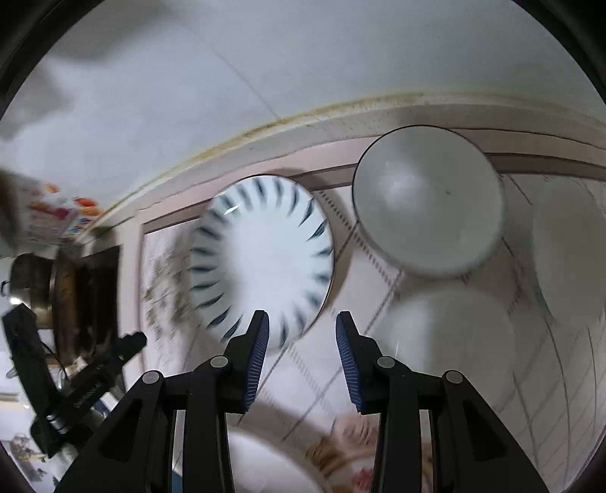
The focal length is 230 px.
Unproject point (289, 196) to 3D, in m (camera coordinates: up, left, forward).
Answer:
(0.061, 0.012, 0.230)

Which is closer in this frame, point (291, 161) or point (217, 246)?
point (291, 161)

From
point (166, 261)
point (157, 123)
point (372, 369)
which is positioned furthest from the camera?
point (166, 261)

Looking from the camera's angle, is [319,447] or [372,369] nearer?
[372,369]

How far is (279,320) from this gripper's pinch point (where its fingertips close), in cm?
10.7

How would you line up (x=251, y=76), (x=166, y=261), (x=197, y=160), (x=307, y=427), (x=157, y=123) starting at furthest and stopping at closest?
(x=166, y=261) > (x=197, y=160) > (x=307, y=427) > (x=157, y=123) > (x=251, y=76)

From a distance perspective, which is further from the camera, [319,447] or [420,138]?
[319,447]

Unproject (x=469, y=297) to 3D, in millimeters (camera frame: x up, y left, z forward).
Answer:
(-34, -144, 163)

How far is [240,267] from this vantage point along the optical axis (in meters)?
0.259

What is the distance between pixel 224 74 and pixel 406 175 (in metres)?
0.180

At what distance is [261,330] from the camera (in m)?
0.100

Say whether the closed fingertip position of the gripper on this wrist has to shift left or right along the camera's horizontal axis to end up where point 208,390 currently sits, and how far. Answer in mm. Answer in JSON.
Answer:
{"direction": "left", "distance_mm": 30}

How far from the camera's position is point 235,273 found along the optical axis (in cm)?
26.0

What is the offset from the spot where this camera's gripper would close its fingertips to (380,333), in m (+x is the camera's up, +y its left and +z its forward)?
(-0.030, -0.068, 0.061)

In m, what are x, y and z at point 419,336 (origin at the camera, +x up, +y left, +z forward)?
(-0.067, -0.101, 0.176)

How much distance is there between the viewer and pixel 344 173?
0.728 ft

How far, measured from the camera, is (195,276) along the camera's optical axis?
0.269m

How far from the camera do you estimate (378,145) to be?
0.500 feet

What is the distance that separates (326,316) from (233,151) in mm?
201

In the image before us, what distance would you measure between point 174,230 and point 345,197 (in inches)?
10.13

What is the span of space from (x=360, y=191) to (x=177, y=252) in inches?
10.73

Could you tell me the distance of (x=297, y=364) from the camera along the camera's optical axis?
0.217 metres

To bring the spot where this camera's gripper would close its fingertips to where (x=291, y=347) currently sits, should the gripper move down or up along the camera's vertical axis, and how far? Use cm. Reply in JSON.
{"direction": "down", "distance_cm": 5.3}

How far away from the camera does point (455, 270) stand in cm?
12.3

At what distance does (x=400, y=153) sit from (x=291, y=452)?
0.327m

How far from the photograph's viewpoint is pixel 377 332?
19.2 centimetres

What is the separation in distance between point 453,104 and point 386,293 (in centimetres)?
18.9
